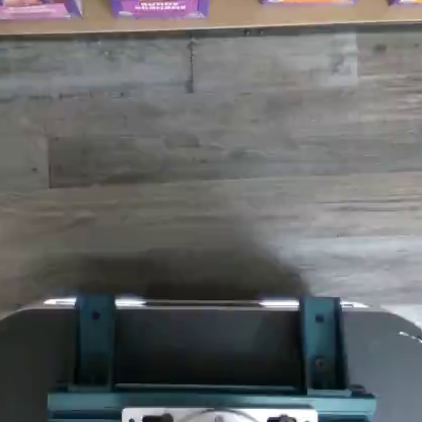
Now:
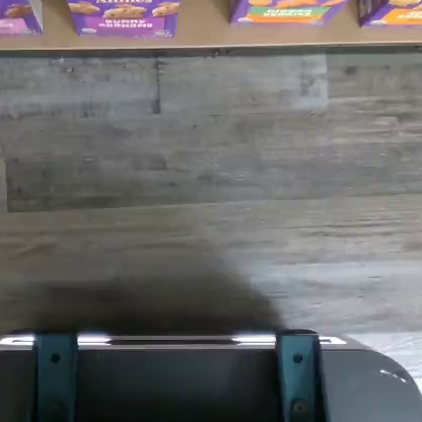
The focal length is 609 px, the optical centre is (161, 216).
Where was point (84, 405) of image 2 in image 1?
[122, 359]
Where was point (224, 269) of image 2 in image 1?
[254, 242]
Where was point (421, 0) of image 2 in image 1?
out of view
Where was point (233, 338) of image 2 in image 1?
[261, 302]
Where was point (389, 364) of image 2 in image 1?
[408, 327]
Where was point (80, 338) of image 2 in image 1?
[117, 300]
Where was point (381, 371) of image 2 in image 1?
[400, 333]
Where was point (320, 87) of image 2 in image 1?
[350, 65]
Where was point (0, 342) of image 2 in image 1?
[45, 302]
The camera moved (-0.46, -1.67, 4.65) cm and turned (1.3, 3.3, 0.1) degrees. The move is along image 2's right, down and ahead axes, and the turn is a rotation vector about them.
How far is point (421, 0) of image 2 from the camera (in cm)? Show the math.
Match in image 1: out of view, so can't triangulate
Estimated depth ≈ 77.7 cm
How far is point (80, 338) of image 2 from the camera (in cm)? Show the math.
Match in image 1: (117, 300)
Lens distortion: small
Corrected for the turn = (117, 300) rotated by (-1.3, -3.3, -0.1) degrees = (82, 315)
Parallax in y = 315 − 338 = -23 px
Pixels from centre = 315 − 216 = 99 px
Depth = (focal length × move down − pixels from centre × move ahead) / parallax = (609 × (-1.67) − 99 × 4.65) / (-23) = (-1017.03 − 460.35) / (-23) = -1477.38 / (-23) = 64.2 cm
